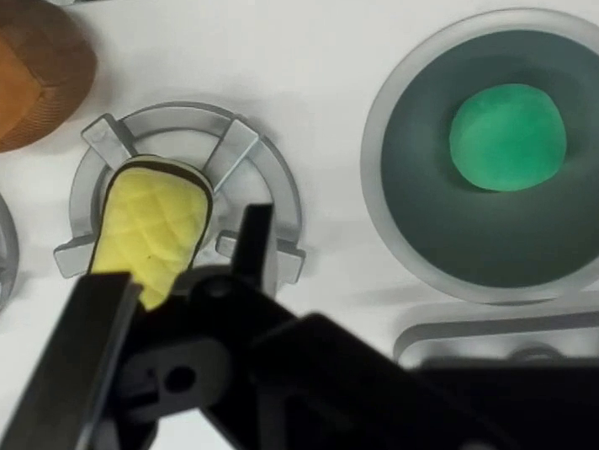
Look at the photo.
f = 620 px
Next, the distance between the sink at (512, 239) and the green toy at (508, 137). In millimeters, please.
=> It comes to 61 millimeters.
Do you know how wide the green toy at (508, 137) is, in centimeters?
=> Probably around 6.5 centimeters.
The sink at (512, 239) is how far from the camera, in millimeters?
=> 360 millimeters, roughly.
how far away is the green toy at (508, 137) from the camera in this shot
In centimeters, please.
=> Somewhere near 34.7 centimeters.
